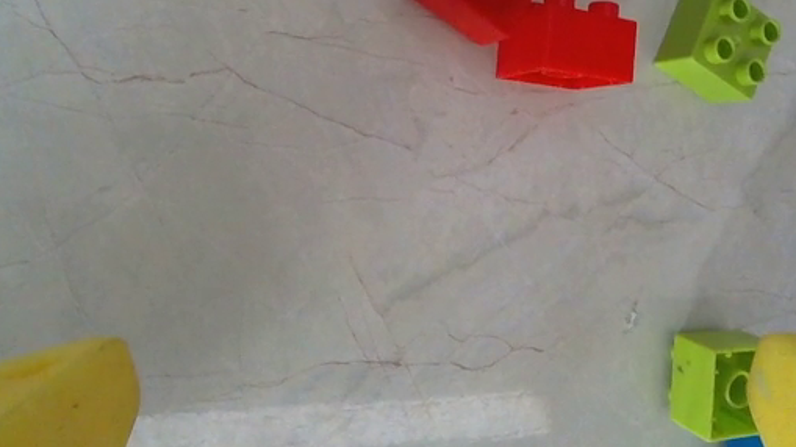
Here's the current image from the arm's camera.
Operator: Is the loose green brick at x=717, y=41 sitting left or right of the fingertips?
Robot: right
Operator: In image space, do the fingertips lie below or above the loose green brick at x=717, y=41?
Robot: below
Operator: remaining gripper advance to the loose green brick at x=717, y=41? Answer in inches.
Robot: 5.2 in
